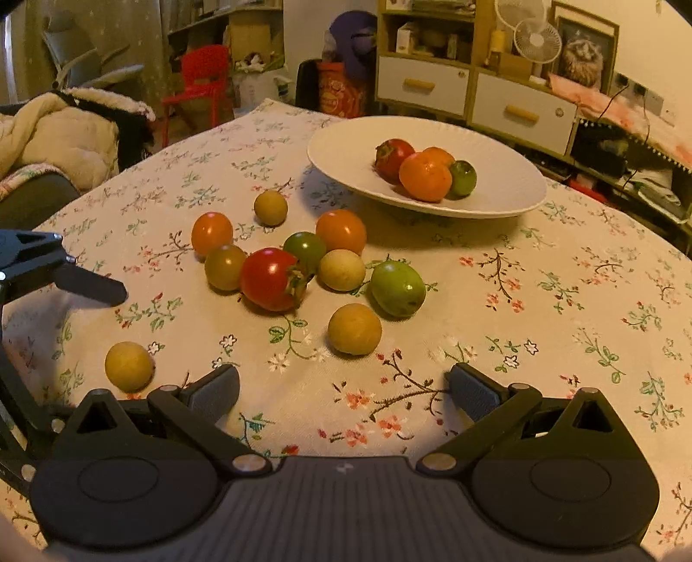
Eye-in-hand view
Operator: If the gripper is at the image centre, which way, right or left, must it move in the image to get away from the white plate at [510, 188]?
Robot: left
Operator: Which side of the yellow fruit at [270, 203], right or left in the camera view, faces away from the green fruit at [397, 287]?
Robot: left
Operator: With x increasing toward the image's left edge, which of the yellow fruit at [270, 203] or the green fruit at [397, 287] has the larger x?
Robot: the yellow fruit
